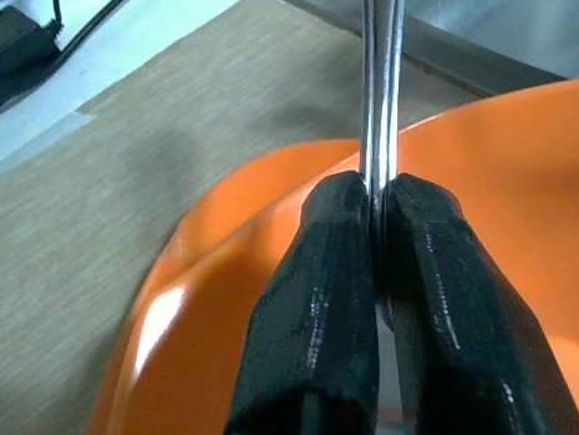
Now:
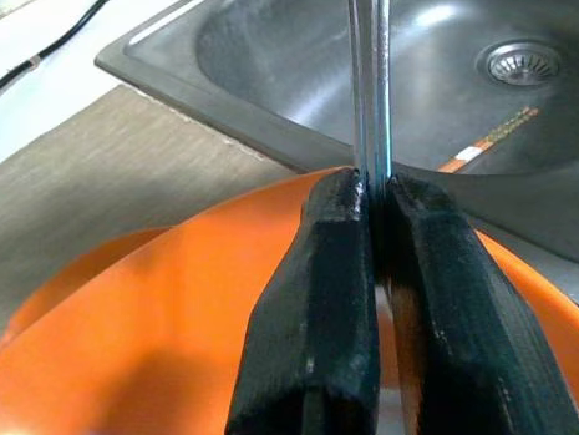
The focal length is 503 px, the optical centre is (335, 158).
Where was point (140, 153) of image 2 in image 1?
[286, 63]
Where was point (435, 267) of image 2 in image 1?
on the gripper
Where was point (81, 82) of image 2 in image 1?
out of view
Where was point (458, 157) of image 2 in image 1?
out of view
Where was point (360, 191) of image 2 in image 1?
on the gripper
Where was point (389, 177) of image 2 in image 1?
on the gripper
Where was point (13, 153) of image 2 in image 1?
[151, 57]
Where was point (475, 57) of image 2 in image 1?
out of view
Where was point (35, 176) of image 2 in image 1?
[177, 81]
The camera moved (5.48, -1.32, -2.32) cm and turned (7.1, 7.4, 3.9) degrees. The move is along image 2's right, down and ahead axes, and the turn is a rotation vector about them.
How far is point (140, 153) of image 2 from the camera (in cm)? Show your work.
Match in image 1: (286, 63)
Lens distortion: small
Corrected for the turn = (286, 63) rotated by (-7.1, -7.4, -3.9) degrees = (216, 131)
Disparity in x = 216 - 140 = 76 px
Pixels from centre = 216 - 335 = -119 px
Depth = (focal length * move right - pixels from centre * move ahead) / disparity = (503 * 5.48 - (-119) * (-2.32)) / 76 = (2756.44 - 276.08) / 76 = 2480.36 / 76 = 32.6 cm
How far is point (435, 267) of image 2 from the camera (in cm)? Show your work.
Match in image 1: it moves with the camera, so can't triangulate
Depth by eye ≈ 6.8 cm
